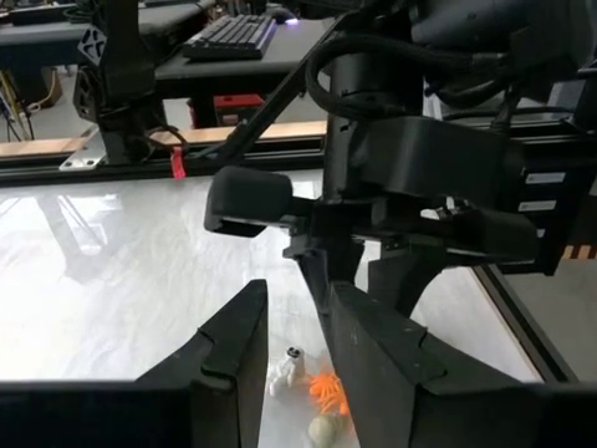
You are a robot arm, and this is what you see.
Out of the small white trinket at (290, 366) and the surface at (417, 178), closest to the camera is the surface at (417, 178).
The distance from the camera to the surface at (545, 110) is 23.0 inches.
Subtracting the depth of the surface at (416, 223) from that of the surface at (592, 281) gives 53.1 inches.
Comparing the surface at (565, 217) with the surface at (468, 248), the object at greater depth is the surface at (565, 217).
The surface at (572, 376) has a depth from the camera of 10.1 inches.
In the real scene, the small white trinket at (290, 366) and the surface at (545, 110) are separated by 21.0 inches, point to point.
